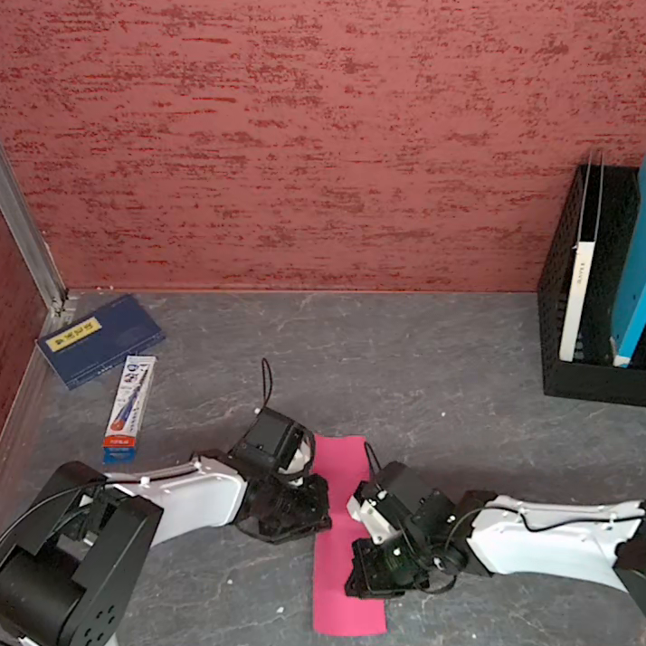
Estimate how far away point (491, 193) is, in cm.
109.3
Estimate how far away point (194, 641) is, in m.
0.843
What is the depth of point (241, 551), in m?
0.917
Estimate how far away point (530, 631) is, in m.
0.855
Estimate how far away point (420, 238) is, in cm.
117.2
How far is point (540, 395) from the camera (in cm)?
109.3
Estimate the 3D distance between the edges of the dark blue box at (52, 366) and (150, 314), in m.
0.191
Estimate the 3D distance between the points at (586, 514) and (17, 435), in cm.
89.3
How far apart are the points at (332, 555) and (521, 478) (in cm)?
31.6
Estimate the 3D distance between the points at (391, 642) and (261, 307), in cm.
63.2
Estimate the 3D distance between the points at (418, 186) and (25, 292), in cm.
72.4
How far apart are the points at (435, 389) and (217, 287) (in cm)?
47.0
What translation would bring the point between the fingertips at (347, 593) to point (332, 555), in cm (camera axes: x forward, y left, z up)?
1.6, 2.1, 4.6
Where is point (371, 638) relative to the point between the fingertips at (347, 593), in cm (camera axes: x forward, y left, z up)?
-3.0, -3.0, -4.7
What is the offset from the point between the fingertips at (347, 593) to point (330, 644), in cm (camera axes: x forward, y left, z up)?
-3.0, 2.2, -5.6
